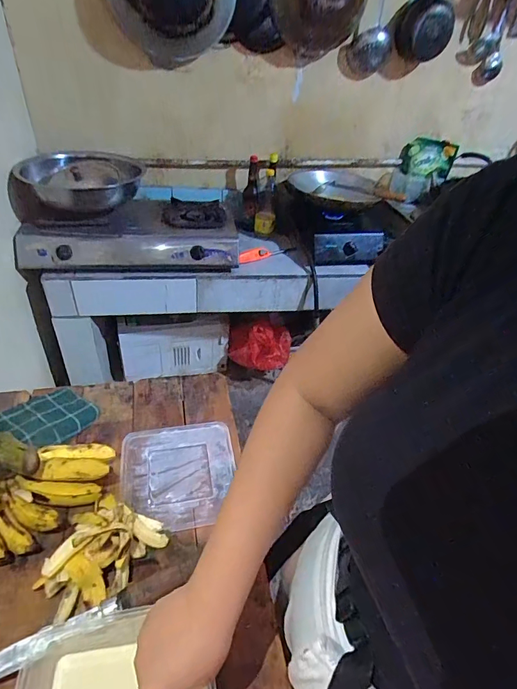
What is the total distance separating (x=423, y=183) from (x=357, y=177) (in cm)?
27.2

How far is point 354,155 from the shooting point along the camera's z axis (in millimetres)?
1683

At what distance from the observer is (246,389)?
5.918 feet

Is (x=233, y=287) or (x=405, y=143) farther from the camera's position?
(x=405, y=143)

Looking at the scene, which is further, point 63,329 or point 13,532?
point 63,329

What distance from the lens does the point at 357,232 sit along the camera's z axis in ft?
4.951

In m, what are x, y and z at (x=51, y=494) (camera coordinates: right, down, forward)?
(-0.282, 0.204, 0.542)

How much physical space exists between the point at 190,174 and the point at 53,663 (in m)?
1.587

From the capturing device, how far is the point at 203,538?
52.9 cm

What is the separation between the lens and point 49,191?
1.165m

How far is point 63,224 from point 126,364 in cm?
60.6

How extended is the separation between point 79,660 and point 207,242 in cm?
116.4

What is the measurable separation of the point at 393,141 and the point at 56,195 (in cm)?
133.7

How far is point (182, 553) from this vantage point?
0.502m

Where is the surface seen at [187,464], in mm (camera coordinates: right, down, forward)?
(-111, 187, 620)

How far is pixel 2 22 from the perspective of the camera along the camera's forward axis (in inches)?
33.39

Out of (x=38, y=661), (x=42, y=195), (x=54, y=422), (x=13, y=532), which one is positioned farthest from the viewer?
(x=42, y=195)

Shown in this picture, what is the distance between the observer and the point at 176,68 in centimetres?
146.0

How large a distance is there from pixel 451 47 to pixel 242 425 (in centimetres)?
166.4

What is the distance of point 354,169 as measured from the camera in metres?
1.716

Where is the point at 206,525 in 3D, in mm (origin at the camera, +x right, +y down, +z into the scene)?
(-72, 250, 551)

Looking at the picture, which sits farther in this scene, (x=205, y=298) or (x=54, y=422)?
(x=205, y=298)

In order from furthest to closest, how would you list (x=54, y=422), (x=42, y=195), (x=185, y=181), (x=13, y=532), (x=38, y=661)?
(x=185, y=181), (x=42, y=195), (x=54, y=422), (x=13, y=532), (x=38, y=661)
